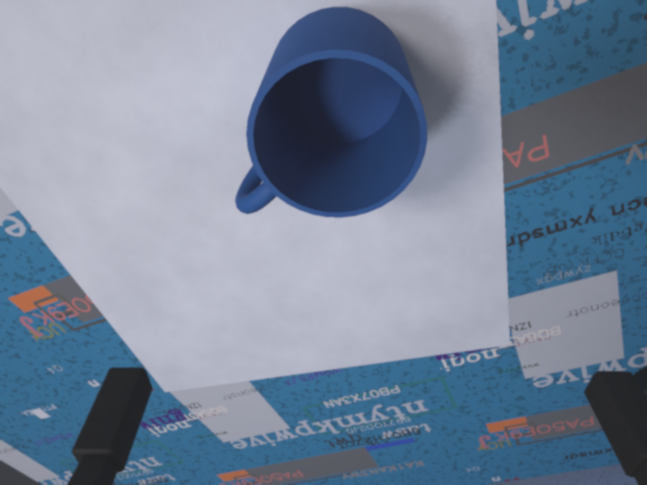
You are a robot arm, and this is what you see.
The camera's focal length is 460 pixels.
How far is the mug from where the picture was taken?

It's about 271mm away.

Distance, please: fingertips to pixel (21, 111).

284mm away.

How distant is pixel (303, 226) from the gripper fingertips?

approx 227mm

